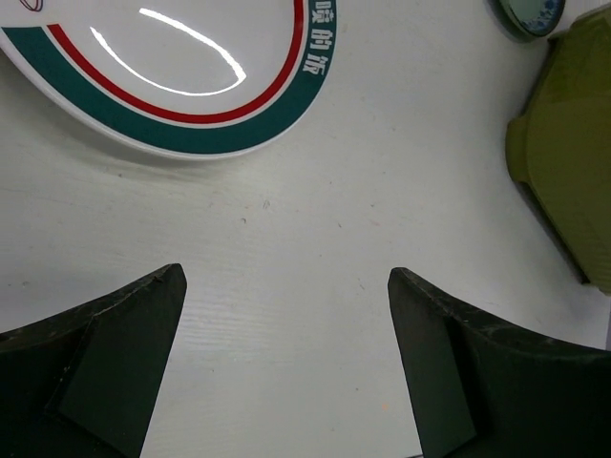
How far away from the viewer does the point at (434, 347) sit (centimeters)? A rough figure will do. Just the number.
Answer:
10
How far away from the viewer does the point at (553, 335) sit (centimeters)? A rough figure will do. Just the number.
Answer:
49
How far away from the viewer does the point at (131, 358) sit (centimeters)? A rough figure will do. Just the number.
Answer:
11
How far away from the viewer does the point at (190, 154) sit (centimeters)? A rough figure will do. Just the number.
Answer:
21
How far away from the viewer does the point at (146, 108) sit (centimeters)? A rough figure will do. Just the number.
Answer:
20
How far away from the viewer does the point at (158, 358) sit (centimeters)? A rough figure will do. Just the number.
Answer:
12
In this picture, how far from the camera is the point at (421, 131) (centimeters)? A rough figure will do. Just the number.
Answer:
34
